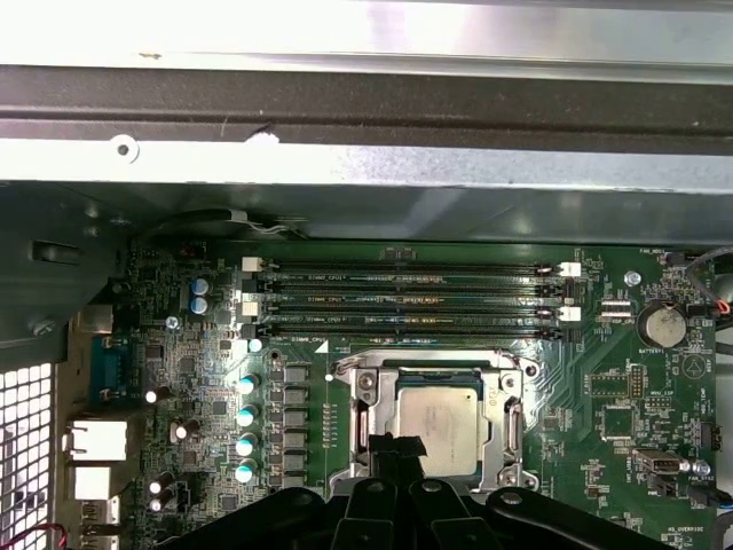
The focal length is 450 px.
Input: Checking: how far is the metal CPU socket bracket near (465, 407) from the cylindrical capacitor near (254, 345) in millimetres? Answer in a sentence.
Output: That's roughly 104 millimetres.
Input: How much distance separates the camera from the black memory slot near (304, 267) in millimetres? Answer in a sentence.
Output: Its depth is about 221 millimetres.
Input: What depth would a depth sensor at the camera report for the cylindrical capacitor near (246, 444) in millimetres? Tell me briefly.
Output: Maybe 211 millimetres.
